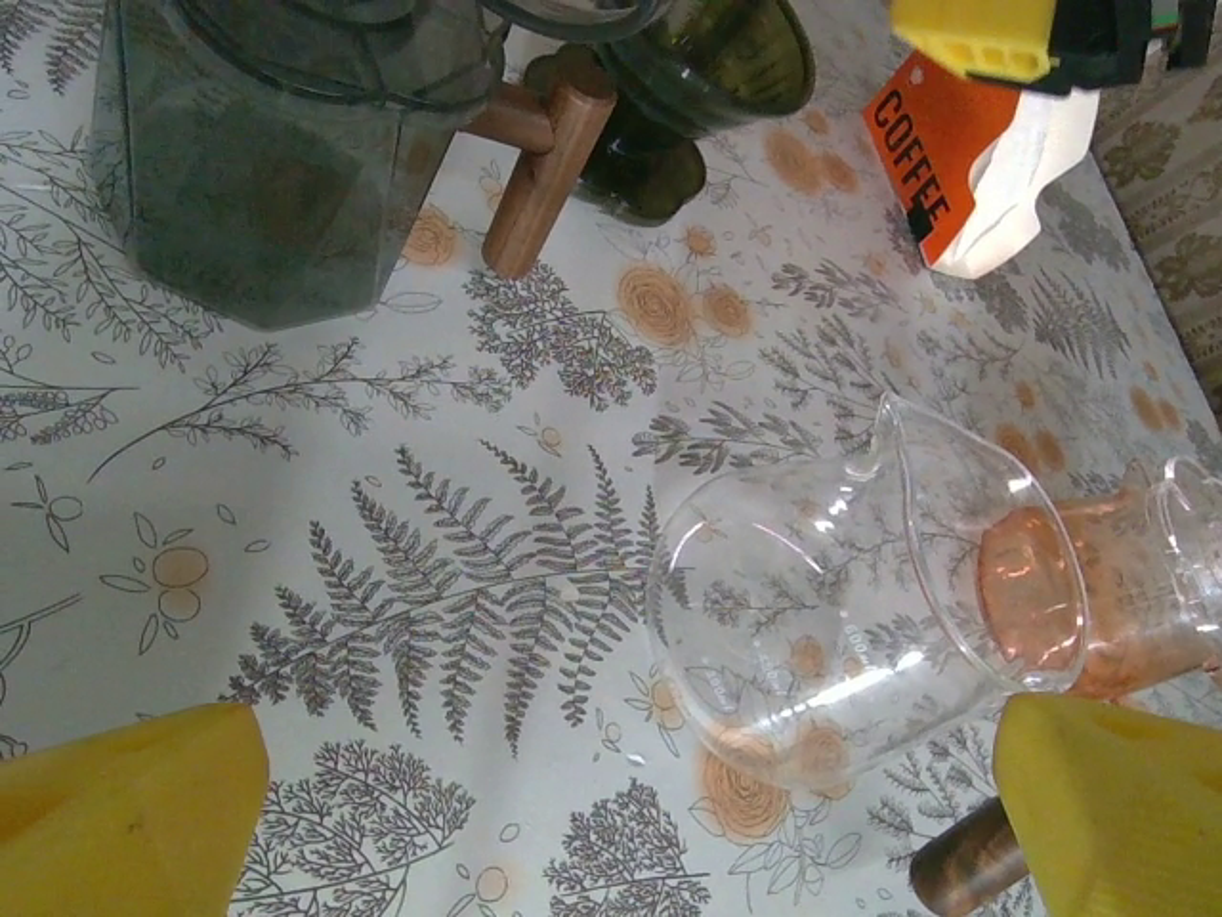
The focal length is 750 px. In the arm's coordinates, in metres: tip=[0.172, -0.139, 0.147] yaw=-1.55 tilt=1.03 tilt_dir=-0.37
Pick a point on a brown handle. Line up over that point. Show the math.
Brown handle: at (541, 182)
Where the gripper would land: (358, 784)
Error right in the image ≈ 0.016 m
Error up in the image ≈ 0.171 m
Image right, in the arm's axes = (cos(yaw), sin(yaw)) = (cos(-1.55), sin(-1.55)) = (0.021, -1.000)
Image up, in the arm's axes = (-sin(yaw), cos(yaw)) = (1.000, 0.021)
Move = error right × image right + error up × image up = 0.016 × (0.021, -1.000) + 0.171 × (1.000, 0.021) = (0.171, -0.012) m
New position = tip + move = (0.172, -0.139) + (0.171, -0.012) = (0.343, -0.151) m
Distance to move = √(0.171² + (-0.012)²) = 0.171 m
Lined up before the move (within 0.02 m)? 0.171 ≥ 0.02, so no
